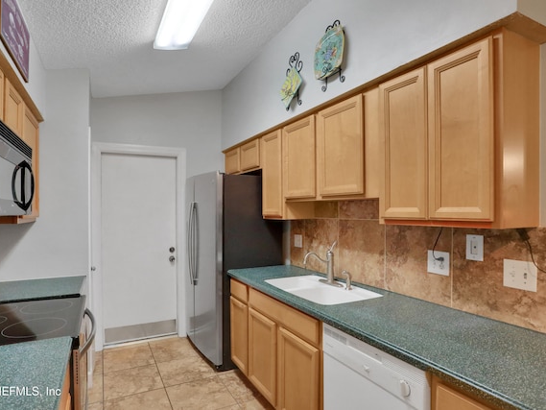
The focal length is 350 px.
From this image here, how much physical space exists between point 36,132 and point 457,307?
285 cm

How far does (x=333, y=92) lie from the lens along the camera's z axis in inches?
82.9

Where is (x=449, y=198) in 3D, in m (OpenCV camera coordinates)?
(0.72, -0.03, 1.46)

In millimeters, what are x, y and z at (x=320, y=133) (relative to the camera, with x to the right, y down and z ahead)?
(300, -456, 2255)

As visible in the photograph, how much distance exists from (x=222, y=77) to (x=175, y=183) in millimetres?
1195

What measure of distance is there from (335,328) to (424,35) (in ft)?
4.51

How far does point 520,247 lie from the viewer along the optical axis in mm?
1472

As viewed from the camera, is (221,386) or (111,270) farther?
(111,270)

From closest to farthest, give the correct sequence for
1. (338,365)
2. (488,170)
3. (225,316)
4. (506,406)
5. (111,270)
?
(506,406) < (488,170) < (338,365) < (225,316) < (111,270)

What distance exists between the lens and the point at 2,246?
7.85 feet

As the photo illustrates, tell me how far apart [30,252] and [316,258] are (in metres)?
2.13

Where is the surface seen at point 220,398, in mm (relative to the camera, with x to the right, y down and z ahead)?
(-382, 1397, 2507)

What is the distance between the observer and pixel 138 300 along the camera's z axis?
355cm

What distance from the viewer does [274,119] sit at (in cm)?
274

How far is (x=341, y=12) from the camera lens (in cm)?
204

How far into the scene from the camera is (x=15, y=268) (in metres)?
2.43

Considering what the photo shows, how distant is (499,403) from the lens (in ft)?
3.17

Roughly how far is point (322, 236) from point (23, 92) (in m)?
2.16

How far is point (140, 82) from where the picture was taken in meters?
3.11

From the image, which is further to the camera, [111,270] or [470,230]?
[111,270]

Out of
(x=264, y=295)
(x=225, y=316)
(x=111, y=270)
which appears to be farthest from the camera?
(x=111, y=270)

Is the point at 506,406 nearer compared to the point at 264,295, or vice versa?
the point at 506,406

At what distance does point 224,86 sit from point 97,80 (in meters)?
1.28
